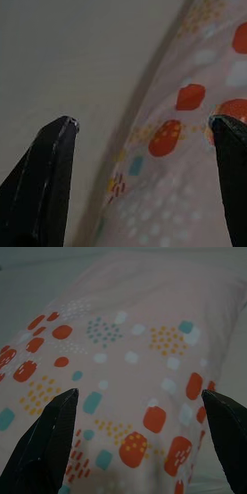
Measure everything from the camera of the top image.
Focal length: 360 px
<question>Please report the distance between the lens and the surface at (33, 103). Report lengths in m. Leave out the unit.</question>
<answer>0.469</answer>
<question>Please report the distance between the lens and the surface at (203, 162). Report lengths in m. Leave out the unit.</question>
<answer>0.276</answer>
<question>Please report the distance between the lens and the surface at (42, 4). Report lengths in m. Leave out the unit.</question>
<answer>0.561</answer>
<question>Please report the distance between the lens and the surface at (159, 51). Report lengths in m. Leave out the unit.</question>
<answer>0.481</answer>
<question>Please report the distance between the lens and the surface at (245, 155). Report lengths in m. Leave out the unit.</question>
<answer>0.090</answer>
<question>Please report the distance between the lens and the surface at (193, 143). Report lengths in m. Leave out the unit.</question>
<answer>0.288</answer>
